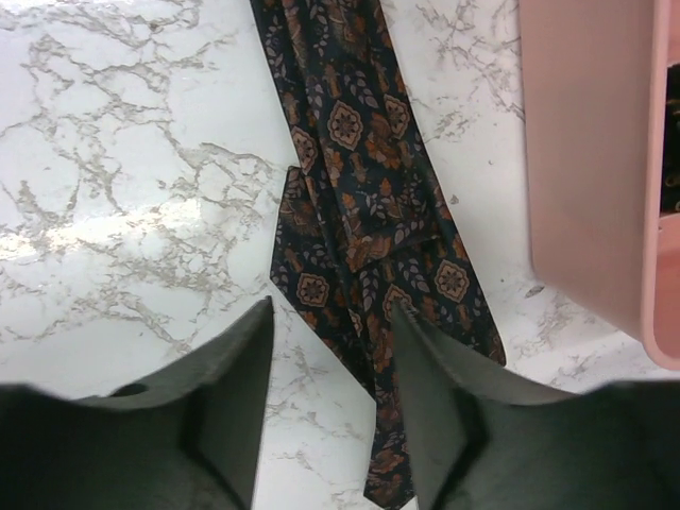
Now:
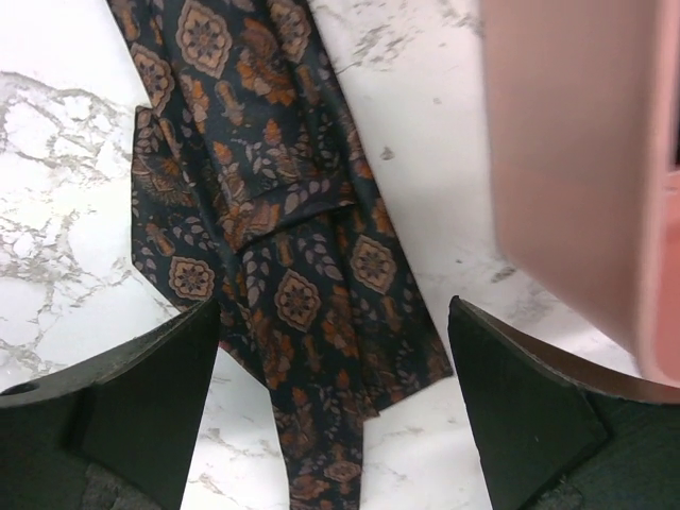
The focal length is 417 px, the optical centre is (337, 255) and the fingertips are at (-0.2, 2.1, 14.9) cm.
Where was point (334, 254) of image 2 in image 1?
[423, 273]
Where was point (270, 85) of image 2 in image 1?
[385, 155]
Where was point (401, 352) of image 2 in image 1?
[469, 345]
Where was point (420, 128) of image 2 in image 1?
[478, 181]
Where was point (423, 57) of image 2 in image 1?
[482, 133]
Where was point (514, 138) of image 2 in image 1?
[548, 191]
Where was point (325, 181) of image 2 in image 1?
[421, 221]
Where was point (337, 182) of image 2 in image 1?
[428, 222]
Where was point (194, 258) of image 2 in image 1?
[316, 274]
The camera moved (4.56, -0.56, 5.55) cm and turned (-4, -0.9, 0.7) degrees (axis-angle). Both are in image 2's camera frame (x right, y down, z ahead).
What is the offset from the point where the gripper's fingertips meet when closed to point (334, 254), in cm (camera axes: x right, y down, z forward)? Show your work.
Match in image 1: (423, 273)
Lens distortion: small
Without the rotation = (423, 273) rotated by (4, 0.9, -0.7) degrees = (430, 243)
Parallax in x = 430 - 334 = 96 px
Pixels from centre = 430 - 337 = 93 px
Depth = (focal length * move right - pixels from centre * move ahead) / parallax = (417 * 4.56 - 93 * 5.55) / 96 = (1901.52 - 516.15) / 96 = 1385.37 / 96 = 14.4 cm
Right of the camera = (x - centre x) * depth / focal length = (334 - 337) * 14.4 / 417 = -0.1 cm
Down from the camera = (y - centre y) * depth / focal length = (254 - 255) * 14.4 / 417 = 0.0 cm
Offset = (right, down, depth) - fingertips = (-0.1, 0.0, 14.4) - (-0.2, 2.1, 14.9) = (0.1, -2.1, -0.5) cm
Between the fingers? maybe
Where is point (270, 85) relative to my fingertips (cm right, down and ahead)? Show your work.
Match in image 1: (385, 155)
Lens distortion: small
Without the rotation = (385, 155) rotated by (4, 0.9, -0.7) degrees = (391, 123)
Parallax in x = 391 - 270 = 121 px
Pixels from centre = 391 - 337 = 54 px
Depth = (focal length * move right - pixels from centre * move ahead) / parallax = (417 * 4.56 - 54 * 5.55) / 121 = (1901.52 - 299.7) / 121 = 1601.82 / 121 = 13.2 cm
Right of the camera = (x - centre x) * depth / focal length = (270 - 337) * 13.2 / 417 = -2.1 cm
Down from the camera = (y - centre y) * depth / focal length = (85 - 255) * 13.2 / 417 = -5.4 cm
Offset = (right, down, depth) - fingertips = (-2.1, -5.4, 13.2) - (-0.2, 2.1, 14.9) = (-1.9, -7.5, -1.7) cm
Between the fingers? no
